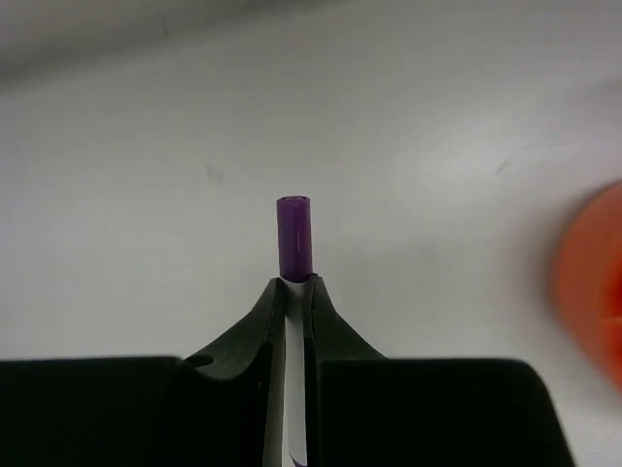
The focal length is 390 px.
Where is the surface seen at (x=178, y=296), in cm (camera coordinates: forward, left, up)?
(33.1, 11.6, -5.2)

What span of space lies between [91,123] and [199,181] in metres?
0.118

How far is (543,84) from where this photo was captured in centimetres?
24.7

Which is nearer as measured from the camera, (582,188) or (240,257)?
(582,188)

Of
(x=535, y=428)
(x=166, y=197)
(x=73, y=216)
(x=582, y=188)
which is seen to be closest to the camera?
(x=535, y=428)

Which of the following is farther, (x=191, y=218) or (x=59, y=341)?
(x=59, y=341)

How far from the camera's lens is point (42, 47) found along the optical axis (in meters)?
0.342

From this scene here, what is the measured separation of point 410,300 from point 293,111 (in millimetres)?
166

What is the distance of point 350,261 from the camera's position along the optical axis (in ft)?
0.951

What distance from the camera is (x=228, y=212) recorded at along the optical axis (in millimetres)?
311

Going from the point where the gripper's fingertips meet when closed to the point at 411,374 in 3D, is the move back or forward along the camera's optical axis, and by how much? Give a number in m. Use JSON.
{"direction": "back", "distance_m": 0.117}

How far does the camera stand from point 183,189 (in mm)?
320

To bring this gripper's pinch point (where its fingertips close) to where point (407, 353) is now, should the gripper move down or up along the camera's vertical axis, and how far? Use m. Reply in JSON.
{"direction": "down", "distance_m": 0.068}

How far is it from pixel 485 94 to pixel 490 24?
1.78 inches

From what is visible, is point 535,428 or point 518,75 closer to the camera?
point 535,428

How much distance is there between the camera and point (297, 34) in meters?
0.284

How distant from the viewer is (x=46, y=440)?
0.030 m

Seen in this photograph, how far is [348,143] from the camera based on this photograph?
28.2 cm

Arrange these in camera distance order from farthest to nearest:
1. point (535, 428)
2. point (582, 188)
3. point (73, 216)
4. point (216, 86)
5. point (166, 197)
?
point (73, 216) → point (166, 197) → point (216, 86) → point (582, 188) → point (535, 428)

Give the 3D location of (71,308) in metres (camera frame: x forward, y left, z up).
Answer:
(0.362, 0.230, -0.069)

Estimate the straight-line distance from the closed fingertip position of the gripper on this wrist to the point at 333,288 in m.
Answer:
0.149

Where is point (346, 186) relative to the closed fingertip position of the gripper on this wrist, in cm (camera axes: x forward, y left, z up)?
(13.6, -3.0, 5.6)

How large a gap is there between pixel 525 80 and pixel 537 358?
0.188 meters

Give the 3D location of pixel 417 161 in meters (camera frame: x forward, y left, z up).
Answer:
(0.271, -0.074, 0.053)

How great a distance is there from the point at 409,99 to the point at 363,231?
9.8 centimetres

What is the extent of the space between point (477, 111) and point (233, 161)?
0.183 metres

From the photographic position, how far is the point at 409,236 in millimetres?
277
